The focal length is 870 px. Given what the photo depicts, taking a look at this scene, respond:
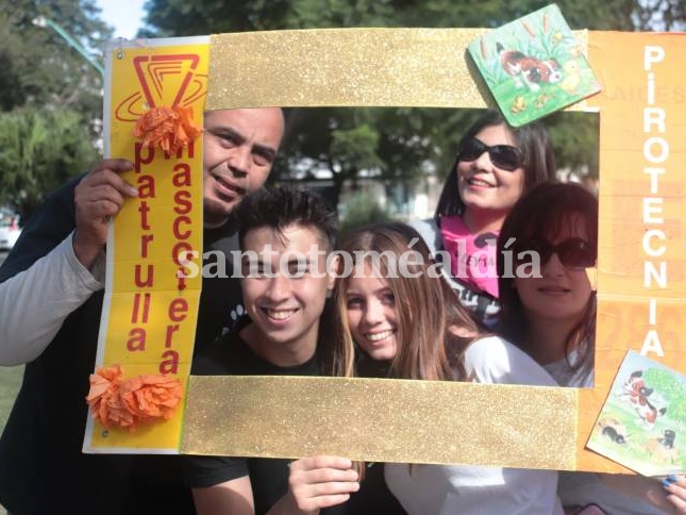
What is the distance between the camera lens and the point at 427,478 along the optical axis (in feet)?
6.76

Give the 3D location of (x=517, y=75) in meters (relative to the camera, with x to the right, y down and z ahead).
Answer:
(0.37, -0.39, 1.86)

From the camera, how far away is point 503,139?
3.07 m

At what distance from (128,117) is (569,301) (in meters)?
1.17

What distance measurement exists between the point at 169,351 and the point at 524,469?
0.85 m

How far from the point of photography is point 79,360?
7.39 ft

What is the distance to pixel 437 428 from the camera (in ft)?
6.11

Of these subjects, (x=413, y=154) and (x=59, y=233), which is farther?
(x=413, y=154)

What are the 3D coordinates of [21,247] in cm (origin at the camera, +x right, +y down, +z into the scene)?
(-81, -3, 220)

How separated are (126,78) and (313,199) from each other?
55 centimetres

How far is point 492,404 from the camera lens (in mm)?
1856

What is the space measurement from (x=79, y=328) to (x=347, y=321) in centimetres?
69

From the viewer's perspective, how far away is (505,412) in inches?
72.9

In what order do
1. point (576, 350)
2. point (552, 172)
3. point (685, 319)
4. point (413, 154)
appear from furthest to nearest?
point (413, 154) → point (552, 172) → point (576, 350) → point (685, 319)

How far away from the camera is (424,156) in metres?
14.8

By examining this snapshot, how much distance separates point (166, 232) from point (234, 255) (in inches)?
19.5

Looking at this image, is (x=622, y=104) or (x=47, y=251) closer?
(x=622, y=104)

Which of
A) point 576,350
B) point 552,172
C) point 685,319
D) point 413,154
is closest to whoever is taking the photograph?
point 685,319

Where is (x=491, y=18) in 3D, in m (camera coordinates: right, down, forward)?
(1.58, -2.53, 9.20)

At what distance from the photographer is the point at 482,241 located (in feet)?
10.6

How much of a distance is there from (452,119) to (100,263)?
7977 millimetres

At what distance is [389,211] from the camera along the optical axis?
19.2 m

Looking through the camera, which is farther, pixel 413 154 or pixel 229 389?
pixel 413 154
